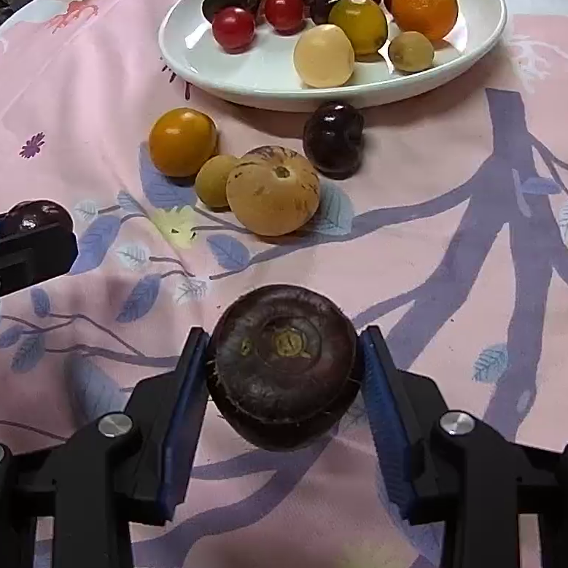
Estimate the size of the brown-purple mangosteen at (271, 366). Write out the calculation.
Physical span ≈ 3.6 cm
Edges: (211, 366), (358, 366)
Span in pixels = 358 − 211 = 147 px
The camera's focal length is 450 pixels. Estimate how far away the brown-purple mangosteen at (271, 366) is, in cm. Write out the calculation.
Distance = focal length × physical span / span in pixels = 450 × 3.6 / 147 = 11.0 cm
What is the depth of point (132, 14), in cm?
42.1
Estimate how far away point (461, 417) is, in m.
0.078
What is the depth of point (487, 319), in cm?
16.9
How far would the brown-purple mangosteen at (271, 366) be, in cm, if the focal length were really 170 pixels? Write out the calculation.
Distance = focal length × physical span / span in pixels = 170 × 3.6 / 147 = 4.2 cm
